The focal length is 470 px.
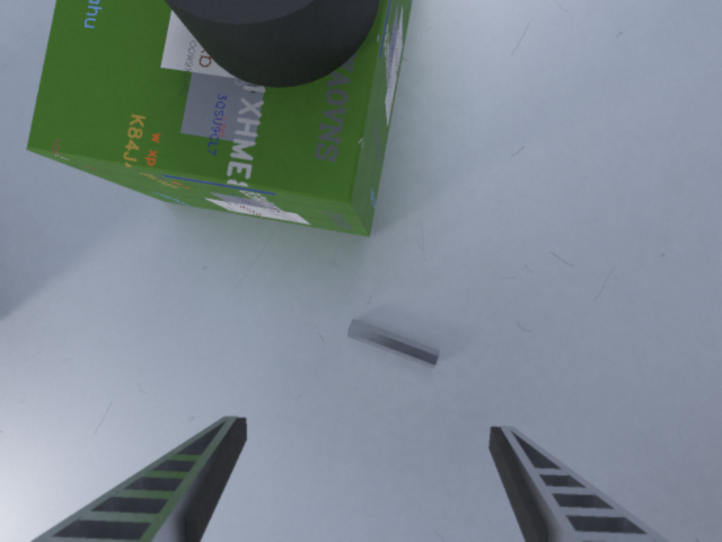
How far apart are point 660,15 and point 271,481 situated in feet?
0.903

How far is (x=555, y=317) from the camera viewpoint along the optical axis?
8.33 inches

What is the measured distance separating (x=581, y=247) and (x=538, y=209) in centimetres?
2.5

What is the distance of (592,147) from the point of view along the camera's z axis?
0.213m

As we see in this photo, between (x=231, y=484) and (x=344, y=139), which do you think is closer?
(x=344, y=139)

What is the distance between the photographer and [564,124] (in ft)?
0.704

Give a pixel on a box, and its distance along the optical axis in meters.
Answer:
(213, 121), 0.139 meters

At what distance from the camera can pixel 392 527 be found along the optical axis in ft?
0.701

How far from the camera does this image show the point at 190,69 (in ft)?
0.459

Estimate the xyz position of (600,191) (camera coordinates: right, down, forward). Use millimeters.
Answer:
(107, -36, 212)

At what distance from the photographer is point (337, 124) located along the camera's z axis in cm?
13.5

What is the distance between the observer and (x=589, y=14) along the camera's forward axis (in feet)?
0.708

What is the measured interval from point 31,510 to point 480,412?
0.219m

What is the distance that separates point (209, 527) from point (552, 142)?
0.237 m

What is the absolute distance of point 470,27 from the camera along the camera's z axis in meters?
0.220

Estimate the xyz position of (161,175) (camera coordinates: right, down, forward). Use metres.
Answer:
(-0.061, -0.029, 0.146)
